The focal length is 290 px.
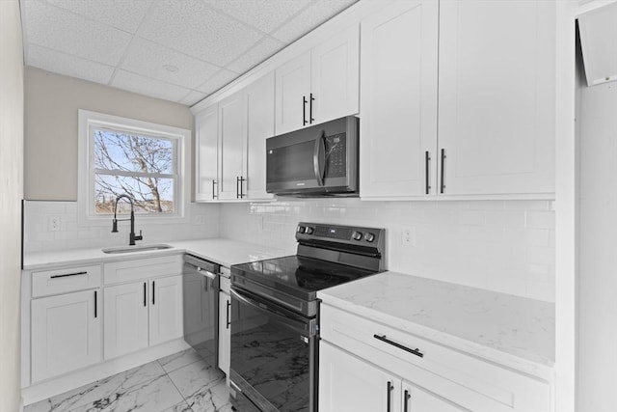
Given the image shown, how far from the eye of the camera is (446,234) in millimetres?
1581

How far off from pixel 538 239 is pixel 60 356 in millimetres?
3054

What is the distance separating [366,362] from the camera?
1.20 metres

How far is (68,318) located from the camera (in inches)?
84.4

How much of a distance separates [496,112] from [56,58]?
9.78ft

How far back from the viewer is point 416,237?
1697mm

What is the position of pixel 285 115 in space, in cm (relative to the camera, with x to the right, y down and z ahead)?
(-16, -64, 207)

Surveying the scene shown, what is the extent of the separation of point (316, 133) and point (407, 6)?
0.76 meters

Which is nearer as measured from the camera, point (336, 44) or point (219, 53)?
point (336, 44)

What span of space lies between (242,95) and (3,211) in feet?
6.57

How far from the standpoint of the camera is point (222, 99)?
2846 mm

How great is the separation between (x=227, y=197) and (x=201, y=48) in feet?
4.10

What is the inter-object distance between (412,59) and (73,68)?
8.80ft

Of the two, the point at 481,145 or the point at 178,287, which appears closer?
the point at 481,145

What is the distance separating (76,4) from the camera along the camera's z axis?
1648mm

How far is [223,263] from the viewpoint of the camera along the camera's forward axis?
2135mm

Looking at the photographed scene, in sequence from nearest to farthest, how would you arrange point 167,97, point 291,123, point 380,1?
point 380,1 → point 291,123 → point 167,97

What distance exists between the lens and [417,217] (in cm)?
170

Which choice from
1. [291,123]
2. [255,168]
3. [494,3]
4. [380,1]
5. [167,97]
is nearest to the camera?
[494,3]

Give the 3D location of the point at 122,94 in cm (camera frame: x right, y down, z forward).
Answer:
(-182, -110, 289)

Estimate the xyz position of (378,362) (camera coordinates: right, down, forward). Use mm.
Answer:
(275, 615, 1157)

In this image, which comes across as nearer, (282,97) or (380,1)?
(380,1)

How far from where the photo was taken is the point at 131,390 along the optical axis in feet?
7.08
